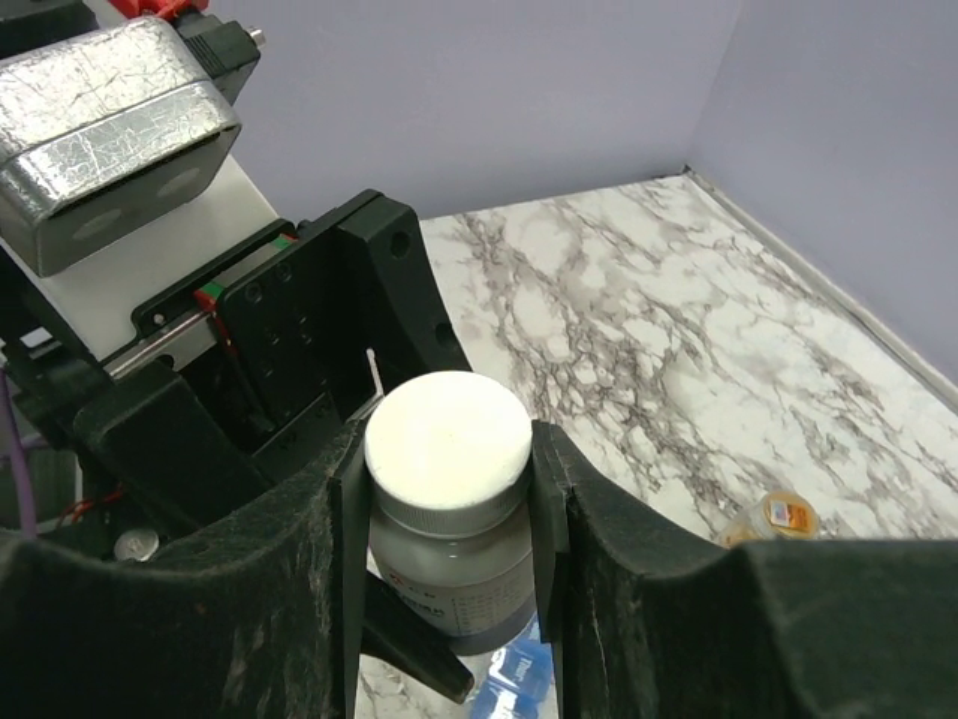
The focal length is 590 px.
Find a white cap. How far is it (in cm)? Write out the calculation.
Location: (451, 433)
Endpoints: (448, 372), (448, 537)
Size in the image = 537 - 372 = 165 px
True size ~ 4.0 cm
Distance = focal length * true size / size in the image = 590 * 4.0 / 165 = 14.3 cm
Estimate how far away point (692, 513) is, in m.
0.495
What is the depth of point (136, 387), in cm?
12.6
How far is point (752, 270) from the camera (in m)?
0.729
